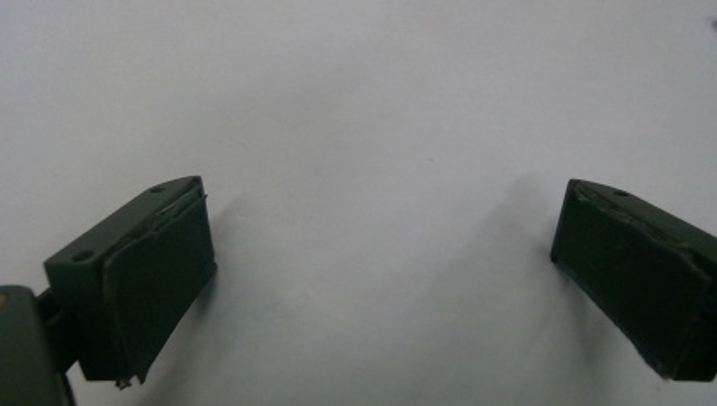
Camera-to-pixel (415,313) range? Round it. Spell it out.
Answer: four inches
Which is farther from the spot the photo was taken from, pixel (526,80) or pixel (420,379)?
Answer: pixel (526,80)
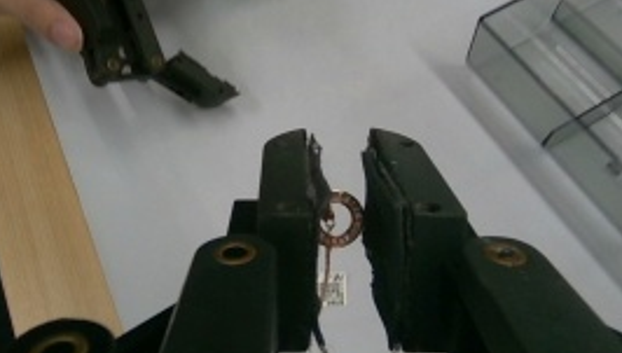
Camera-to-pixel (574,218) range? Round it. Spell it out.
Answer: ten inches
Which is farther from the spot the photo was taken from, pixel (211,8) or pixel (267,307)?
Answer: pixel (211,8)
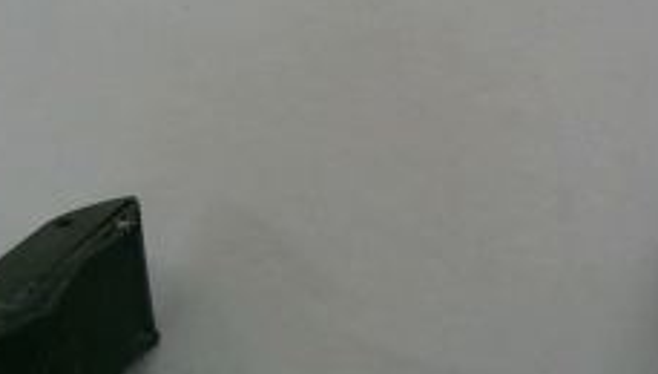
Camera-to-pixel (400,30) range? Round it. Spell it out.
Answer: five inches
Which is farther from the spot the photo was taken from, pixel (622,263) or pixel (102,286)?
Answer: pixel (622,263)
